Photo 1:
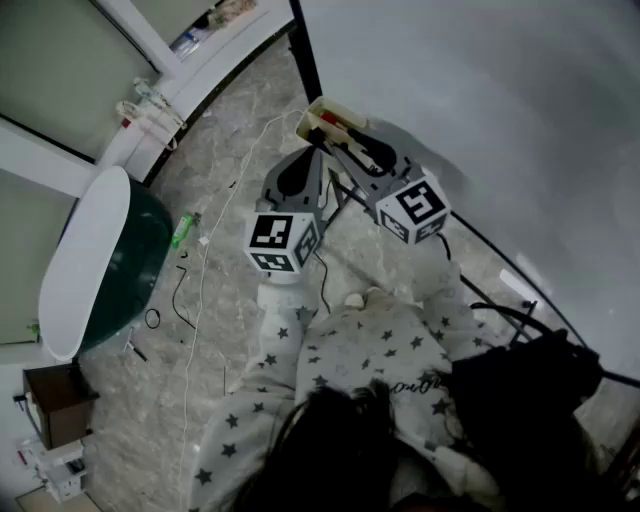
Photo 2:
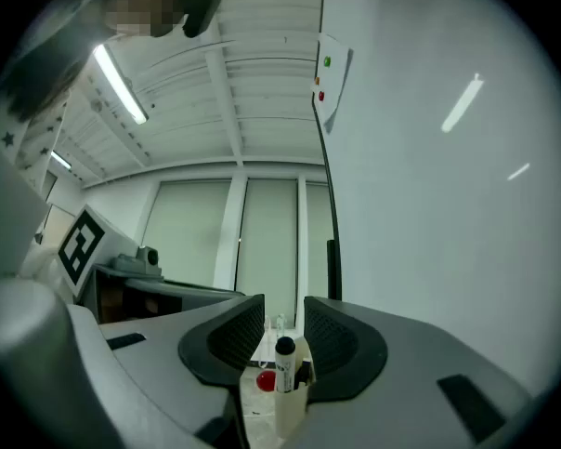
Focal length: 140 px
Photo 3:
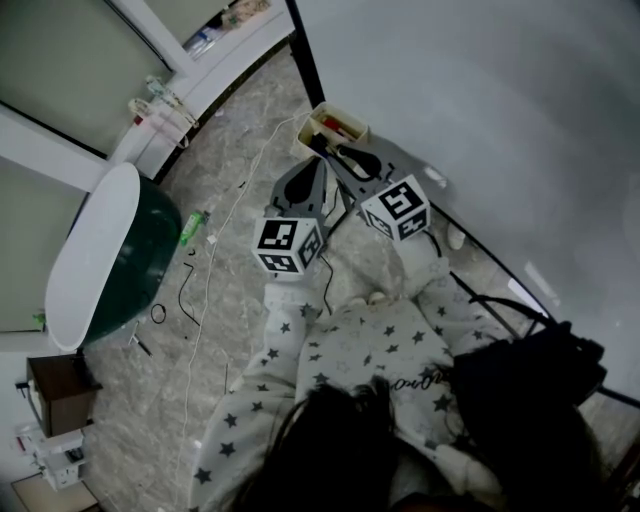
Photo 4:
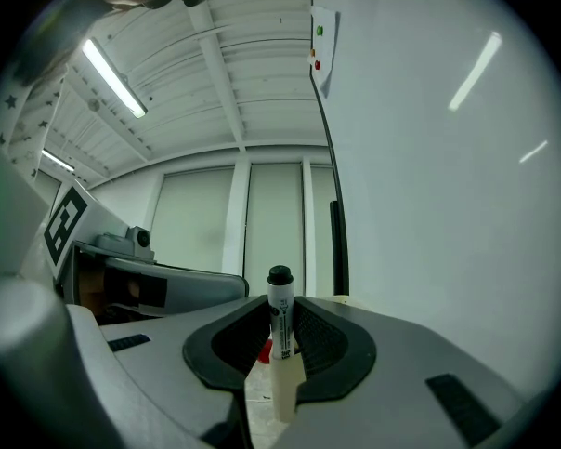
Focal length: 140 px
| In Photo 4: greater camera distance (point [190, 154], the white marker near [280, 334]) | point [190, 154] |
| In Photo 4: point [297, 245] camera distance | 5.8 ft |
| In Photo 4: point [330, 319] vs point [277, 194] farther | point [277, 194] |
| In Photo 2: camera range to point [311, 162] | 6.3 ft |
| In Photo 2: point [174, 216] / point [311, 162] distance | 7.5 ft |
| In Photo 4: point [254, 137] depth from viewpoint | 5.9 ft |
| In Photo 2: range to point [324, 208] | 6.5 ft |
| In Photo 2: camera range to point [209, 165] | 6.7 ft |
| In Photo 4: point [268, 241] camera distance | 5.9 ft |
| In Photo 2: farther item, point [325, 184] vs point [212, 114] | point [325, 184] |
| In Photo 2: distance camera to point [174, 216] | 6.3 ft |
